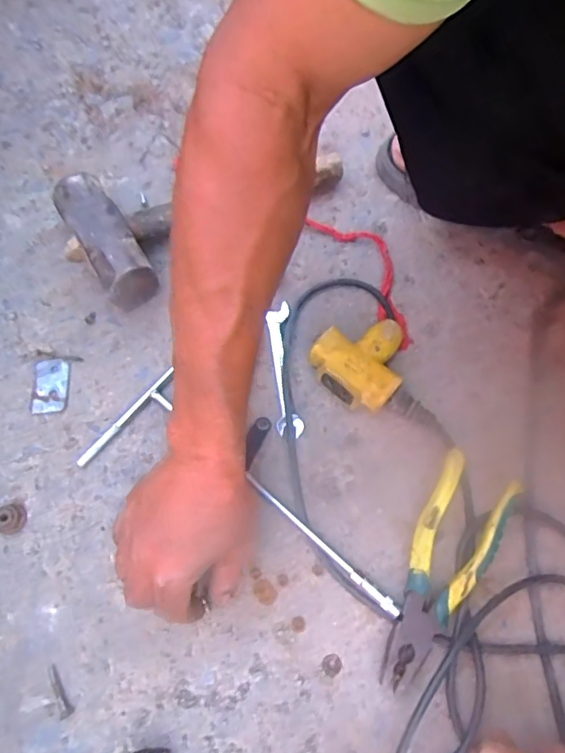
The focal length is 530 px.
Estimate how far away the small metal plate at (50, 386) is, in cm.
50.5
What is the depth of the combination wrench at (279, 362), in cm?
50.7
